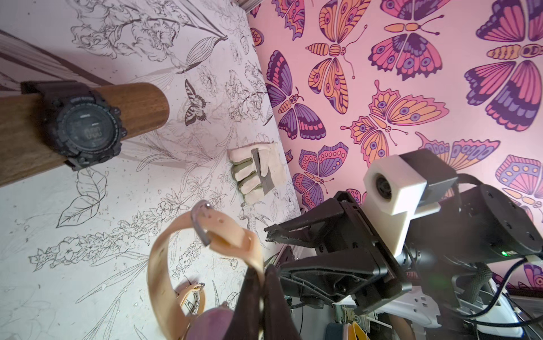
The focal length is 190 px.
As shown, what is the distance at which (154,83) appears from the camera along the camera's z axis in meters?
0.317

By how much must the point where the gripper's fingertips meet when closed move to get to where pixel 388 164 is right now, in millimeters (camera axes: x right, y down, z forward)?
(96, -52, 49)

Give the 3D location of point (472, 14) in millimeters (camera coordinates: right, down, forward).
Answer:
(477, -323, 431)

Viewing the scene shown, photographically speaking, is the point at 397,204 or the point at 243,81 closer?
the point at 397,204

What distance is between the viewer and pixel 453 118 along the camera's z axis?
491mm

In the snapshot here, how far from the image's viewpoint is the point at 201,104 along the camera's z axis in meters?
0.400

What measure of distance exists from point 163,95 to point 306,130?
1.756ft

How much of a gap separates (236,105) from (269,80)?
0.887ft

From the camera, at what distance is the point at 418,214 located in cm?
14.8

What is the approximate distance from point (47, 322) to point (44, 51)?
0.264 m

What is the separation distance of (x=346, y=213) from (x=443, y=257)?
0.103 meters

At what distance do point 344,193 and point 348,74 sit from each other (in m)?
0.486

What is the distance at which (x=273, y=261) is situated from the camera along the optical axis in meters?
0.521

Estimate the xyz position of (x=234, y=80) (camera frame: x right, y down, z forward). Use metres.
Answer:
(-0.076, -0.218, 0.517)

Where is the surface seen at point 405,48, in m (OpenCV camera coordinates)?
(0.377, -0.292, 0.502)

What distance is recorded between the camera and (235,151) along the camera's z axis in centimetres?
45.2

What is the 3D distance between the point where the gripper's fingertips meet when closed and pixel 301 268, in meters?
0.082

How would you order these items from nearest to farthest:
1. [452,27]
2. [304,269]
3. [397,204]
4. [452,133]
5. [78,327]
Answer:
[397,204]
[304,269]
[78,327]
[452,27]
[452,133]

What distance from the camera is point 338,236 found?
205 mm

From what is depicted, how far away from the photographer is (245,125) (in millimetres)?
521

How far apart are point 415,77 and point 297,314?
27.82 inches

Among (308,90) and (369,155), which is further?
(308,90)

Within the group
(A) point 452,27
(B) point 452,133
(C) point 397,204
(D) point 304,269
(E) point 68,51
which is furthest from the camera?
(B) point 452,133

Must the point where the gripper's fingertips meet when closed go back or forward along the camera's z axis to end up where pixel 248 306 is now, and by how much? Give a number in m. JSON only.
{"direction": "back", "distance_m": 0.029}

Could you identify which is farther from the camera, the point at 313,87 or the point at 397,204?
the point at 313,87

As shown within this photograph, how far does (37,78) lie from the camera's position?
0.203 metres

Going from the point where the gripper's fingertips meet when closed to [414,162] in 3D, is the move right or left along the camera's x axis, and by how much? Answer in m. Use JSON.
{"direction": "right", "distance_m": 0.112}
